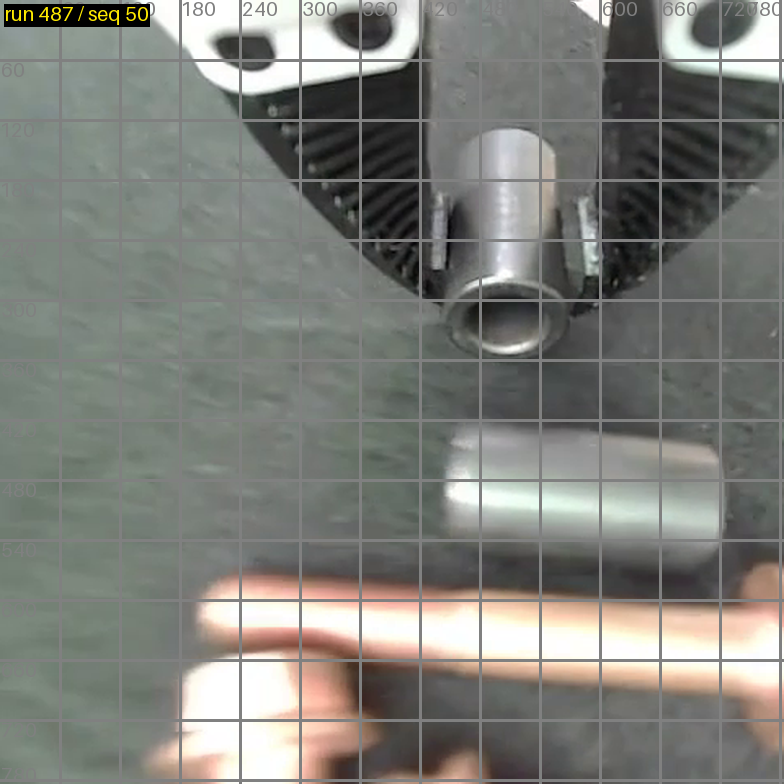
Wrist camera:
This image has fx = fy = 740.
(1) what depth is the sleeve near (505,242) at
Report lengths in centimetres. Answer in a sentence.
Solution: I'd estimate 11.6 centimetres.
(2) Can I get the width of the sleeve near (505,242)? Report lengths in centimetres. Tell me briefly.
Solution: Approximately 2.1 centimetres.
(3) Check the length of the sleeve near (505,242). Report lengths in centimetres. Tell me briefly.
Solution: Maybe 4.0 centimetres.
